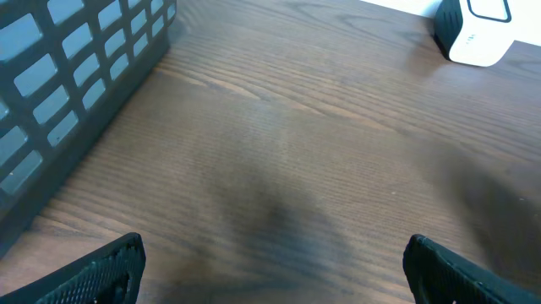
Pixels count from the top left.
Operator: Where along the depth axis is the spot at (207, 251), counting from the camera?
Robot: 19.6 centimetres
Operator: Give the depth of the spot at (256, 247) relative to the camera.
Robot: 20.4 centimetres
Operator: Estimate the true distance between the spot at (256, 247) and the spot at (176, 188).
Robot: 8.0 centimetres
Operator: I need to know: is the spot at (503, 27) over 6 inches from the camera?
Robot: Yes
